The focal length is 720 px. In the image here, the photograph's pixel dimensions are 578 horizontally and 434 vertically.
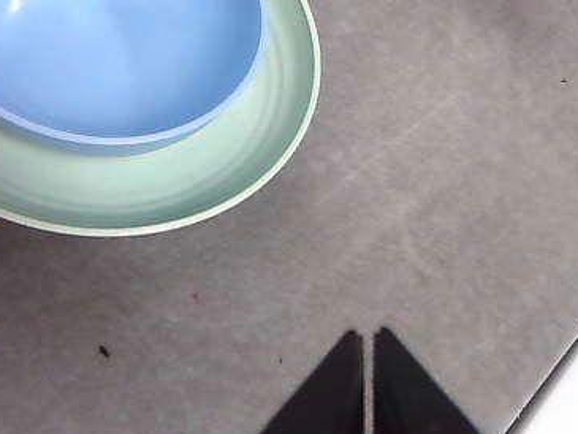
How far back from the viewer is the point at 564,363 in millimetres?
371

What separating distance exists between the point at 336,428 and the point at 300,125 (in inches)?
10.11

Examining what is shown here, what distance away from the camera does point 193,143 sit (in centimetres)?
33.5

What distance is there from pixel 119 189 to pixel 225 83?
0.069m

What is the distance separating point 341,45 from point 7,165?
18.6 centimetres

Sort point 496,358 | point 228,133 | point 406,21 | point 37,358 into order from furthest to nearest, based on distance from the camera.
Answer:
point 406,21 → point 496,358 → point 228,133 → point 37,358

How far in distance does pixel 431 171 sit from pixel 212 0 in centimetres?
14.5

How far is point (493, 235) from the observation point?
386mm

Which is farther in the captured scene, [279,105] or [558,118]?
[558,118]

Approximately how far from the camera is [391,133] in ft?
1.280

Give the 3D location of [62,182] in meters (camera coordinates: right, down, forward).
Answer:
(-0.093, -0.015, 0.312)

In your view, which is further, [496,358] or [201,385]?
[496,358]

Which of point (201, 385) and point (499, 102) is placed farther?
point (499, 102)

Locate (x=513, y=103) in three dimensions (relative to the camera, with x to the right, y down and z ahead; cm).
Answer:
(13.6, -6.9, 42.2)

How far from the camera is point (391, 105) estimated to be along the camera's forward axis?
1.300 feet

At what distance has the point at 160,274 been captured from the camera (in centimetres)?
33.1

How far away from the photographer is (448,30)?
42.6cm

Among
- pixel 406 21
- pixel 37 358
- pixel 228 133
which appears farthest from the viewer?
pixel 406 21

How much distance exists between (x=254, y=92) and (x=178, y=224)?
7.8cm

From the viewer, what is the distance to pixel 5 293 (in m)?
0.311

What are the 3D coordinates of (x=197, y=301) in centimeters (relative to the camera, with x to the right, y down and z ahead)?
(-4.1, 3.8, 33.1)

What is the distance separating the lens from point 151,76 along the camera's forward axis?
354 millimetres

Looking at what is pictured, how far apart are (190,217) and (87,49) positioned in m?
0.102
